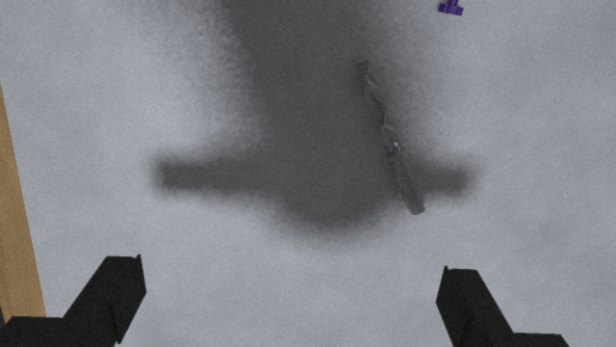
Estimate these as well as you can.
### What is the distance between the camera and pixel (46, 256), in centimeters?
roughly 21.4cm

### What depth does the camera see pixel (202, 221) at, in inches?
roughly 8.2in

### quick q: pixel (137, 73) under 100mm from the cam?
nope

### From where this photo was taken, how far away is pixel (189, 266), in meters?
roughly 0.221m

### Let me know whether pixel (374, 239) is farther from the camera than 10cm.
yep

